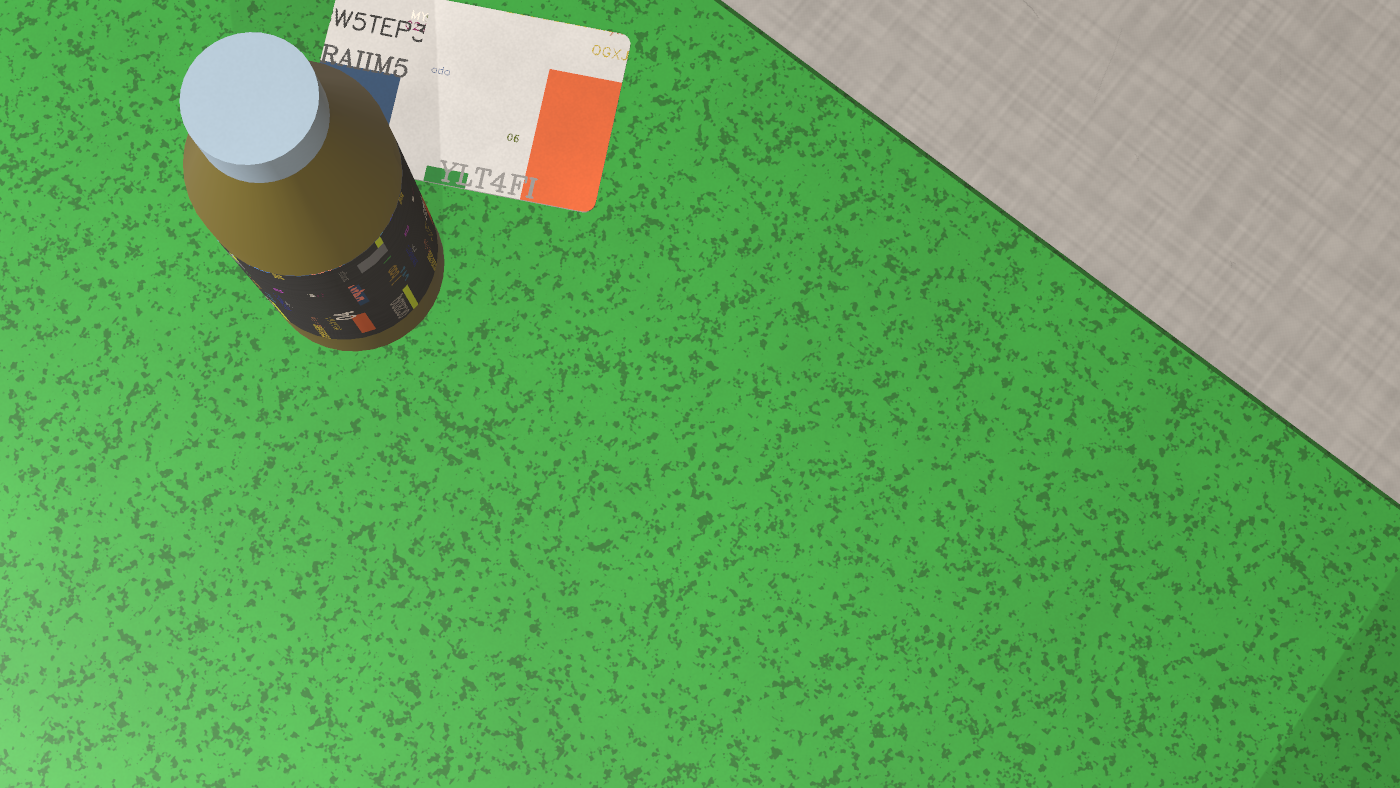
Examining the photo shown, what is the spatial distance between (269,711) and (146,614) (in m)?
0.043

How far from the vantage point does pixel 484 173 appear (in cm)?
58.6

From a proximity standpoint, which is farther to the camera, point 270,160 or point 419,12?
point 419,12

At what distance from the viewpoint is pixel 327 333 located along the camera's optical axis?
55.6 cm

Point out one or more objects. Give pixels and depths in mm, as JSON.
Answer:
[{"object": "card", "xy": [487, 94], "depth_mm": 591}]

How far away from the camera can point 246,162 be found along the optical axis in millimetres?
443

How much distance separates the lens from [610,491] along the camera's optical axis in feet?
1.866

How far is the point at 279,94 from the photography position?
44.6cm

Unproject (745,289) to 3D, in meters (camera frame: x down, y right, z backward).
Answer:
(-0.029, 0.013, -0.580)

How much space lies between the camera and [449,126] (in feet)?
1.932

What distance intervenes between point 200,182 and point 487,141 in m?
0.128

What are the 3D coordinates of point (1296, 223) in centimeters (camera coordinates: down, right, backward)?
(-10.5, 36.6, -127.1)

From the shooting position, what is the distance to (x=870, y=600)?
56.3 centimetres

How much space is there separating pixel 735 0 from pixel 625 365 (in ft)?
2.509

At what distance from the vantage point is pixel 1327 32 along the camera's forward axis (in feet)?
4.250

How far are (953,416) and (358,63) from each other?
19.7 cm

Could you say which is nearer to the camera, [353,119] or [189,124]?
[189,124]

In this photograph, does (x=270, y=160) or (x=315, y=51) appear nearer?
(x=270, y=160)
